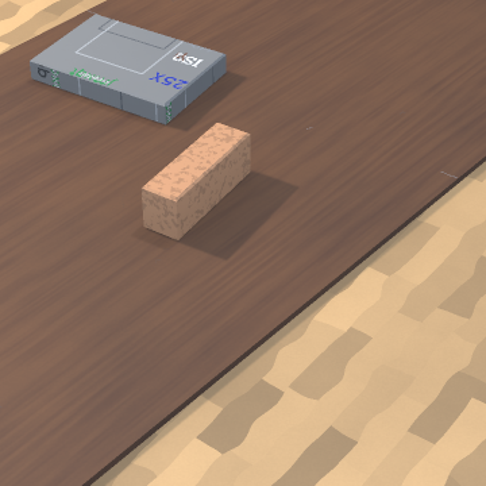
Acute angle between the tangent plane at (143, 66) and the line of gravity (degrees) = 90
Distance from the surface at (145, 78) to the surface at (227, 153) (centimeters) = 8
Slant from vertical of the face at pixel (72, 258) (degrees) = 90
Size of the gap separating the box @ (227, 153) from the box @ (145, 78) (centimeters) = 3
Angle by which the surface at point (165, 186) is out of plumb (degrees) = 88
